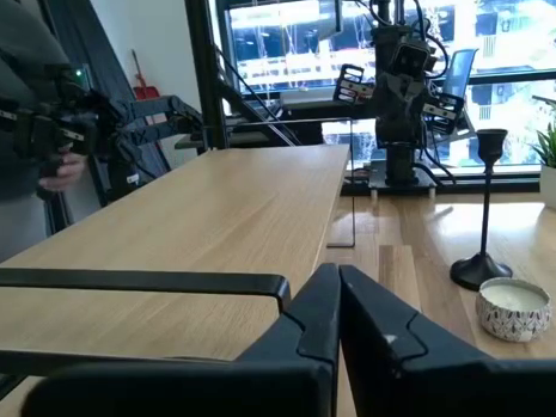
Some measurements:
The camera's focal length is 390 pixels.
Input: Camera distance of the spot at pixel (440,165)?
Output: ~77.3 centimeters
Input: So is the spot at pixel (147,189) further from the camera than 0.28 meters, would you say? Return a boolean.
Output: True
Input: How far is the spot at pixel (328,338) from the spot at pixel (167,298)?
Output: ~13.2 centimeters
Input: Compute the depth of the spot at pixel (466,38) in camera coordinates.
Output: ~339.4 centimeters
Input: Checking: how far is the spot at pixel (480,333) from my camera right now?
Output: ~33.9 centimeters
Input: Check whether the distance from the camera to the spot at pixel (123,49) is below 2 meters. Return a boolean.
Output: False
